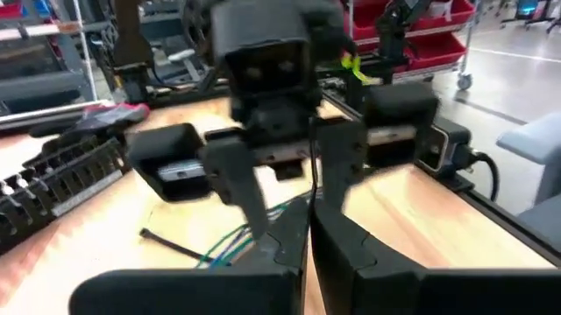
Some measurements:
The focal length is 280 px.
Camera-to-pixel (239, 188) range, in meters? Use a full sentence. The camera sees pixel (239, 188) at a depth of 0.17 metres.
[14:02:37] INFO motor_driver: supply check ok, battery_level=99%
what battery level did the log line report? 99%
Guess how far the thin dark strip located at (171, 243) is from the lens. I need it in meters. Use a full sentence. In camera coordinates, the thin dark strip located at (171, 243) has a depth of 0.25 metres.
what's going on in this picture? a blurry black mechanical device is held up close to the camera above a light wooden tabletop with some thin wires on it, with red bins on a rack and other equipment in the background.
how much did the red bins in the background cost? i can't tell what the bins cost from a photo.
